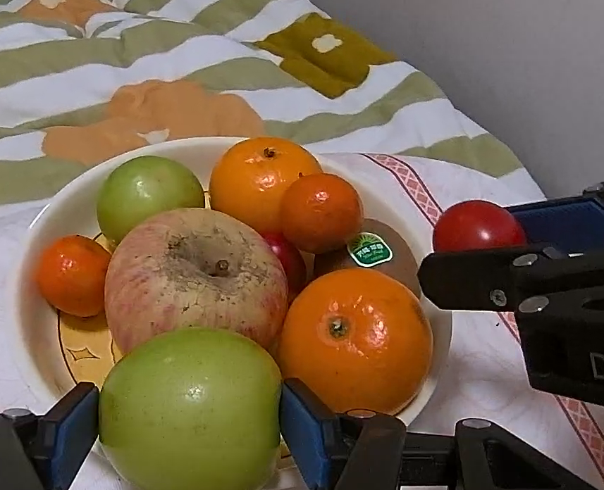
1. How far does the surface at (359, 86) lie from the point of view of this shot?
77.8 cm.
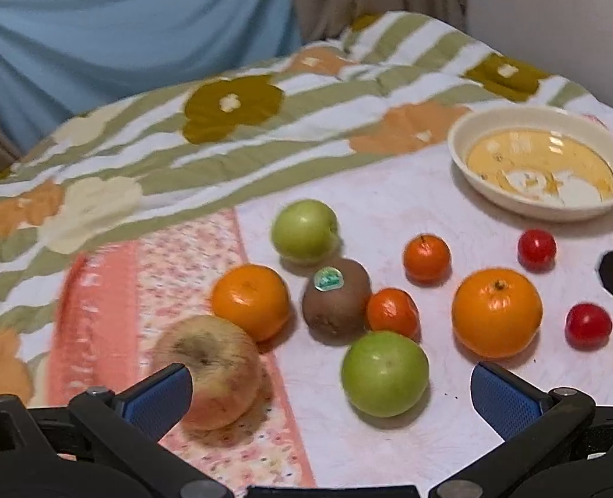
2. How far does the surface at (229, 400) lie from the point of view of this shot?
24.1 cm.
